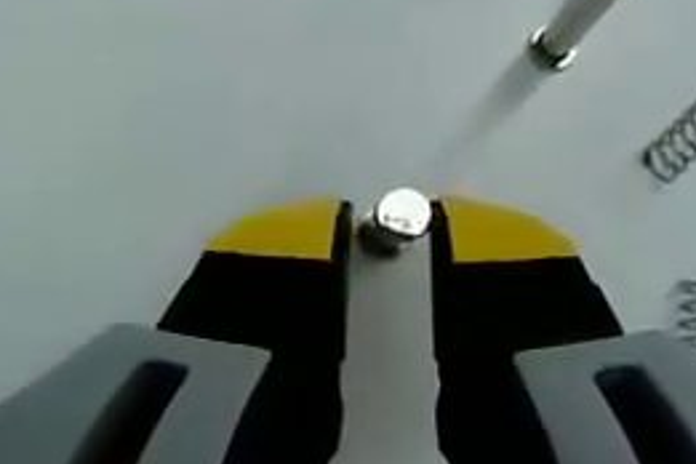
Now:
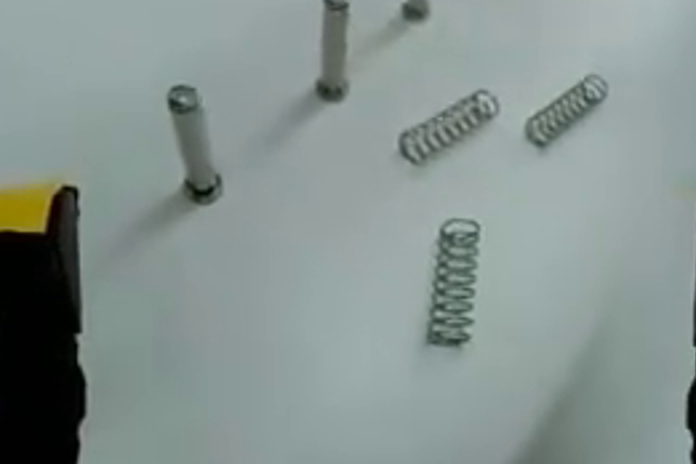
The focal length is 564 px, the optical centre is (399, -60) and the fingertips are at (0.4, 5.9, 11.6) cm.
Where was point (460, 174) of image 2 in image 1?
out of view
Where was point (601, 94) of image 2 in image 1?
out of view
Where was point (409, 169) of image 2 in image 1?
[651, 182]
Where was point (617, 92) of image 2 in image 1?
out of view
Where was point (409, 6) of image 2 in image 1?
out of view
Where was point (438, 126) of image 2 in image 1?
[692, 129]
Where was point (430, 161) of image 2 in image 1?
[680, 175]
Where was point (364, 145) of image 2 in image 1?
[598, 144]
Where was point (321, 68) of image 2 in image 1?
[544, 27]
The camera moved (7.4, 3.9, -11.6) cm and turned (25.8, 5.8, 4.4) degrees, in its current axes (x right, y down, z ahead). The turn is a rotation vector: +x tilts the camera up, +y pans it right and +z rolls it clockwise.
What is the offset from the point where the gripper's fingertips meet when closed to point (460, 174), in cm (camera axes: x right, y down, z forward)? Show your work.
Match in image 1: out of view, so can't triangulate
Depth by eye ≈ 23.3 cm
Right of the camera ≈ 2.7 cm
Down from the camera ≈ 10.3 cm
From the fingertips = (right, down, depth) - fingertips = (2.7, 10.3, 23.3) - (0.4, 5.9, 11.6) = (2.3, 4.4, 11.7) cm
Between the fingers? no
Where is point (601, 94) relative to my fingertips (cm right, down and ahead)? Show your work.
Match in image 1: out of view, so can't triangulate
Depth by eye ≈ 27.4 cm
Right of the camera ≈ 10.6 cm
Down from the camera ≈ 8.1 cm
From the fingertips = (right, down, depth) - fingertips = (10.6, 8.1, 27.4) - (0.4, 5.9, 11.6) = (10.2, 2.2, 15.8) cm
Between the fingers? no
